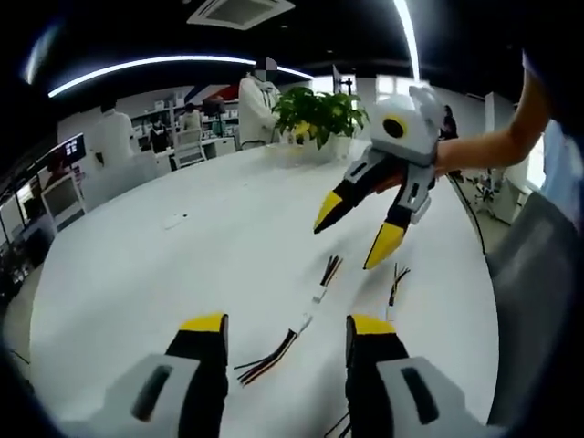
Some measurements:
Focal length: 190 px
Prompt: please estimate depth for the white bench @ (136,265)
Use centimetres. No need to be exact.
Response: Approximately 24cm.

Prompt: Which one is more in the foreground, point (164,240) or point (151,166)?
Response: Point (164,240).

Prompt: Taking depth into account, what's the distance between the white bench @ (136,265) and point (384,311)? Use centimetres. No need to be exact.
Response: Approximately 36cm.

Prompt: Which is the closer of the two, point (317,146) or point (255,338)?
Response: Point (255,338).

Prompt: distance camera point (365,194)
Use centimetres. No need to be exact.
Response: Approximately 21cm.

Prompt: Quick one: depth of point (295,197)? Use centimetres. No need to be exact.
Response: Approximately 43cm.

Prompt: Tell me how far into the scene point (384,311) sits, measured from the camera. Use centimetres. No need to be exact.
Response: Approximately 17cm.

